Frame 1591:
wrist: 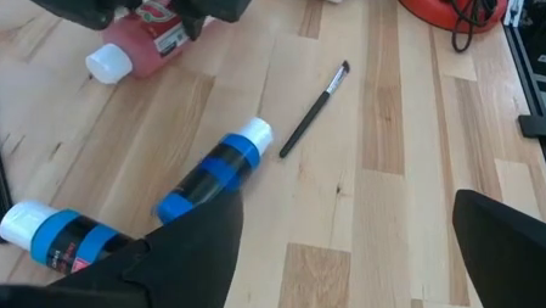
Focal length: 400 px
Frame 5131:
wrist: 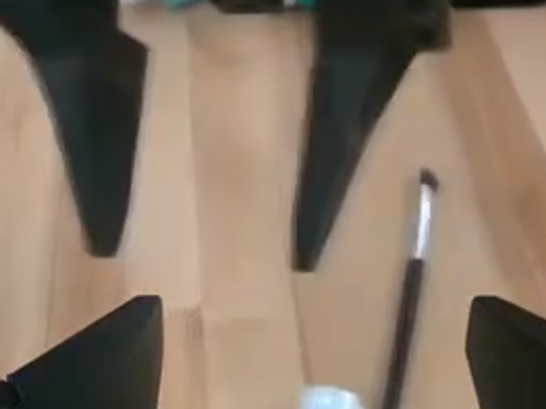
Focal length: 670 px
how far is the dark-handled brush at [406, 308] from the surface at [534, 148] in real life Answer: Roughly 0.110 m in a straight line.
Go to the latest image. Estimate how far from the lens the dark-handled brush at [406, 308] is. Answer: Its depth is about 0.296 m.
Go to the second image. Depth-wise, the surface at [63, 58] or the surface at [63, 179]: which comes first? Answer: The surface at [63, 58], I think.
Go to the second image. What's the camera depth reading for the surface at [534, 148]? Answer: Roughly 0.335 m from the viewpoint.
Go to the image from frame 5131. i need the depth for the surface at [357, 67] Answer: Estimated at 0.164 m.
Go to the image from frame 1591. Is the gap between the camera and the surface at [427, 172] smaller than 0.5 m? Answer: Yes.
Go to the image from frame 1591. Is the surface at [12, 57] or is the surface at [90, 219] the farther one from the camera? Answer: The surface at [12, 57] sits farther back.
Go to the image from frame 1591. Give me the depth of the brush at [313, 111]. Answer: 0.348 m, roughly.
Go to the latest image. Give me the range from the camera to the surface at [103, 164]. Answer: Somewhere near 0.192 m.
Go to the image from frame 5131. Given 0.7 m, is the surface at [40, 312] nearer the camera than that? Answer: Yes.
